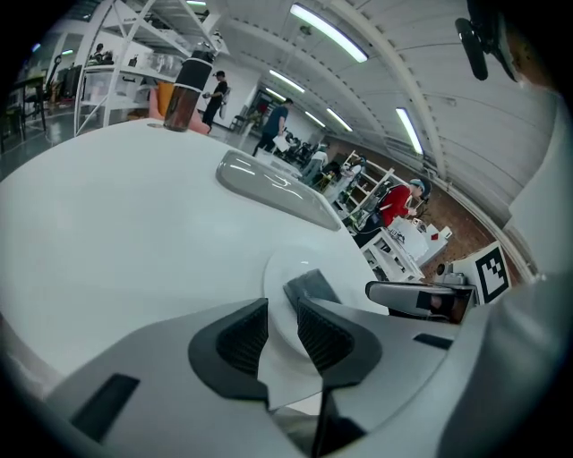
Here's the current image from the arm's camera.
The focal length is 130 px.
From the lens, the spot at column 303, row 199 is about 16 in away.
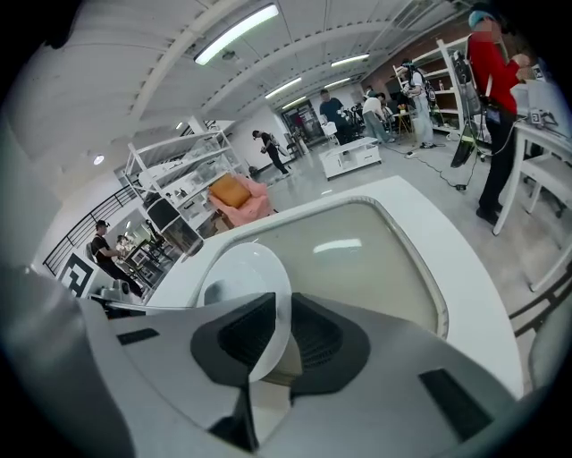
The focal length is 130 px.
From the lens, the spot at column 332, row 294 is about 5 in away.
